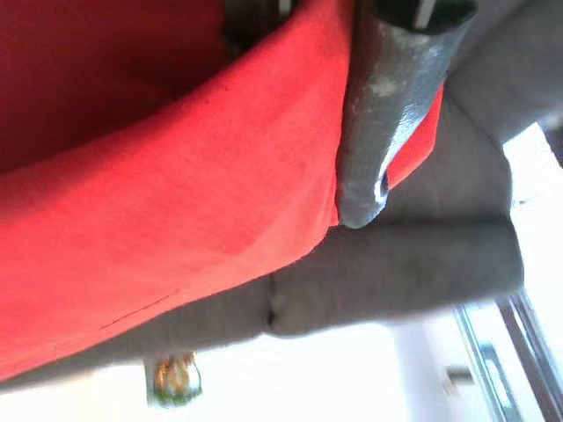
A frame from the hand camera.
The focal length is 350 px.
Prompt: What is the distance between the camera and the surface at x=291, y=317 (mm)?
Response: Around 674 mm.

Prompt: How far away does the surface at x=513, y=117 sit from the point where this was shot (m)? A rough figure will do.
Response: 0.85 m or so.

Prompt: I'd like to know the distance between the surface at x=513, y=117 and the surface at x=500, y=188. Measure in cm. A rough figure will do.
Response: Around 18 cm.

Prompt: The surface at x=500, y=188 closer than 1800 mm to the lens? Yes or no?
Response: Yes

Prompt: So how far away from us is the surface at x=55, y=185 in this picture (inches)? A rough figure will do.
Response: Maybe 3 in.

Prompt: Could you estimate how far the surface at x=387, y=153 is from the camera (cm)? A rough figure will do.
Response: Approximately 6 cm.

